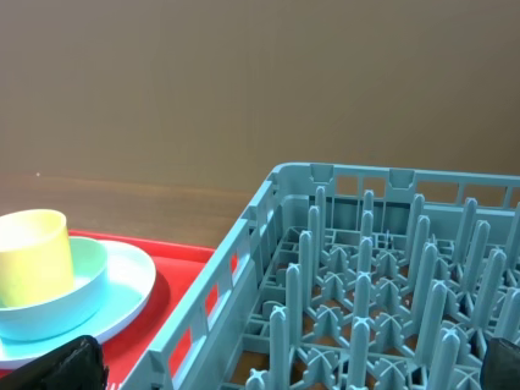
fingertips to the small light blue bowl @ (x=36, y=322) along approach axis - 179 mm.
the yellow cup @ (x=20, y=242) separation from fingertips - 350 mm.
L/R offset to the small light blue bowl @ (x=36, y=322) - 209 mm left.
